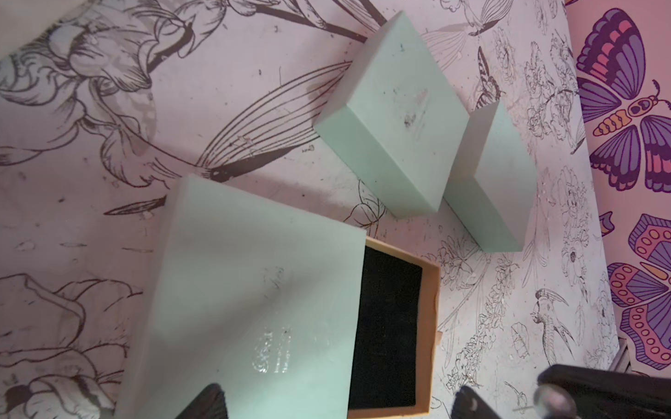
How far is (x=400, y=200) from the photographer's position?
21.1 cm

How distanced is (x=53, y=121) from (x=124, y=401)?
102mm

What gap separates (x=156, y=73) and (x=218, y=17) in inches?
1.84

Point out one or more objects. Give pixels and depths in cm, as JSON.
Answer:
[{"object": "half-open drawer box", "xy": [248, 320], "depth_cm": 12.2}]

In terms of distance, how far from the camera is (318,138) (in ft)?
0.649

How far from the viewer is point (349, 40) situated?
22.5 cm

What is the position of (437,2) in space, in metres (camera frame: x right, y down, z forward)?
(0.097, -0.184, 0.304)

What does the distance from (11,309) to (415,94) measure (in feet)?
0.713

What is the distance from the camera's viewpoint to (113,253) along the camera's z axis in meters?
0.128

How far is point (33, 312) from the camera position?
11.1 centimetres

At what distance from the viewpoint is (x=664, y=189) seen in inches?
19.61

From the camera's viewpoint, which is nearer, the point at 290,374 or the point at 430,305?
the point at 290,374

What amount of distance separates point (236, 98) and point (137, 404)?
0.135m

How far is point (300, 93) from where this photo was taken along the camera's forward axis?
194 mm

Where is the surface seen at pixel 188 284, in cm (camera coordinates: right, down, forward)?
(-5.3, 2.5, 11.1)

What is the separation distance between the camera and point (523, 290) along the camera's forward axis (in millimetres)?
341

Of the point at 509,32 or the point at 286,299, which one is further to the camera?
the point at 509,32

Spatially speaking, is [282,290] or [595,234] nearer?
[282,290]
